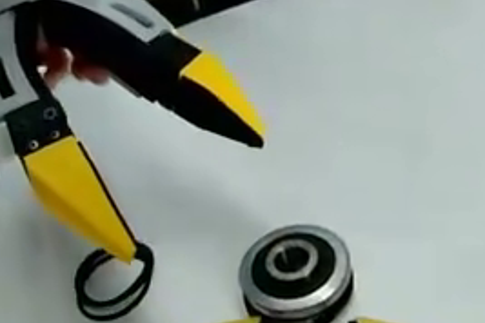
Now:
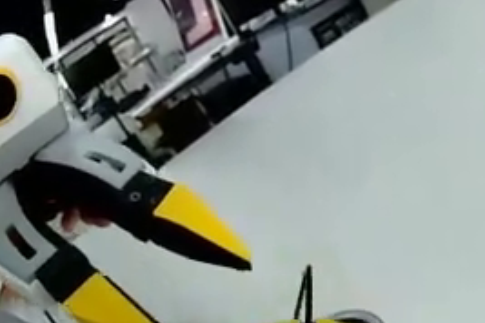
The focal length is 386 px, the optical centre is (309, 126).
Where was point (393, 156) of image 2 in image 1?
[389, 93]
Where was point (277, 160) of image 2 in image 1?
[264, 64]
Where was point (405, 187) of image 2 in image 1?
[397, 127]
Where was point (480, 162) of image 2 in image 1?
[481, 127]
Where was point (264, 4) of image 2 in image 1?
out of view
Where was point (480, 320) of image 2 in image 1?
[450, 290]
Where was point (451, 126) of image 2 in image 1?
[457, 83]
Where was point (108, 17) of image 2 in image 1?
out of view
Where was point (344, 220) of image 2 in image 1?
[322, 141]
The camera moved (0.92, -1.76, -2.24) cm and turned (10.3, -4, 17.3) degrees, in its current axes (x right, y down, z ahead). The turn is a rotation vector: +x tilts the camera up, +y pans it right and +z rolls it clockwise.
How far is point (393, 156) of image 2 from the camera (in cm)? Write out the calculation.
In image 1: (389, 93)
Lens distortion: small
Without the rotation = (389, 93) rotated by (-10.3, 4, -17.3) degrees = (414, 135)
Parallax in x = 414 − 393 = 21 px
Pixels from centre = 414 − 309 = 105 px
Depth = (focal length × move right − pixels from centre × move ahead) ÷ parallax = (386 × 0.92 − 105 × (-2.24)) ÷ 21 = (355.12 − (-235.2)) ÷ 21 = 590.32 ÷ 21 = 28.1 cm
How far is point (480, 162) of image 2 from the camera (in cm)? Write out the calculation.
In image 1: (481, 127)
Lens distortion: too large to triangulate
Estimated depth ≈ 22.6 cm
